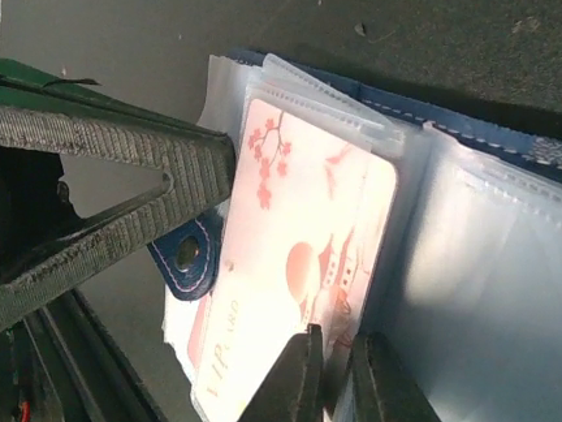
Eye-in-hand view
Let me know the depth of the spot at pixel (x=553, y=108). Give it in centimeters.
7.5 centimeters
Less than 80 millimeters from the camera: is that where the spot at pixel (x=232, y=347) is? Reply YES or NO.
NO
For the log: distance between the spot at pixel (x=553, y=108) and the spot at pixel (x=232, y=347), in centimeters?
9.3 centimeters
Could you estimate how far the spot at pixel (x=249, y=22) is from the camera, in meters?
0.145 meters
